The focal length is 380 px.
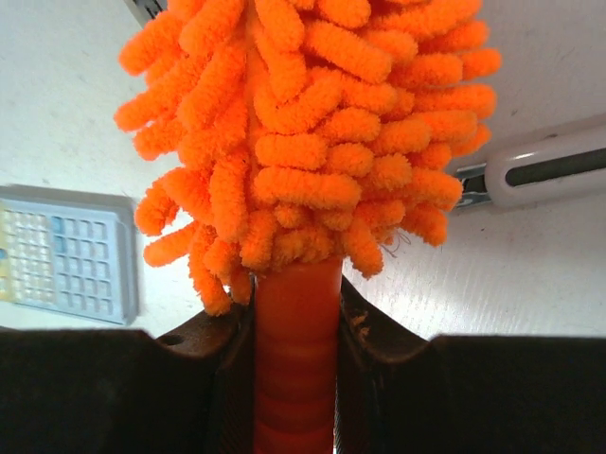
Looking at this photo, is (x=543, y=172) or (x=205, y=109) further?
(x=543, y=172)

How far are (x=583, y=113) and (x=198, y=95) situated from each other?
7.14 inches

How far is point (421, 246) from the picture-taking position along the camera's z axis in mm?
204

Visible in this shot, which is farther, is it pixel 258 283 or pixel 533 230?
pixel 533 230

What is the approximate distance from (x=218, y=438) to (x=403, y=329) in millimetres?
46

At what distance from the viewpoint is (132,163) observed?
0.233 m

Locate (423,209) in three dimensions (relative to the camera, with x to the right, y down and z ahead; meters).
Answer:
(0.033, -0.006, 0.102)

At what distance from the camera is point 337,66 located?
0.081 metres

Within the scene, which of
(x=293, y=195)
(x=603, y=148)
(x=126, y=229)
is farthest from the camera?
(x=126, y=229)

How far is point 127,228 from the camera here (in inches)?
9.33

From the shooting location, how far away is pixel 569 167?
0.558ft

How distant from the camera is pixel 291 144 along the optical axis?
8.0cm

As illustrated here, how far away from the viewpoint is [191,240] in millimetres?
95

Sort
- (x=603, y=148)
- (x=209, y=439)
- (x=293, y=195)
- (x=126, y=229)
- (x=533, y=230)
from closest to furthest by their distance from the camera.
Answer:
(x=209, y=439)
(x=293, y=195)
(x=603, y=148)
(x=533, y=230)
(x=126, y=229)

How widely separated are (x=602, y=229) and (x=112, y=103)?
0.278 meters

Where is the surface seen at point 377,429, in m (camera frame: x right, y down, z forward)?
(0.012, 0.031, 0.057)

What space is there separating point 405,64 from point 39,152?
259mm

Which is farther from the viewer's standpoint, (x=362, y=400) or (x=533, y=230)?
(x=533, y=230)

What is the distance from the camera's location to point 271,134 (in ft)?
0.271

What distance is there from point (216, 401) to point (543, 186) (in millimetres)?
176

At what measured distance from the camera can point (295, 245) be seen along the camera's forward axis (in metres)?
0.088

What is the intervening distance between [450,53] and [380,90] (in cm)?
2.6

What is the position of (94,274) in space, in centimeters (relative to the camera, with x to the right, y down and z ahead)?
(-13.5, 2.8, 24.3)
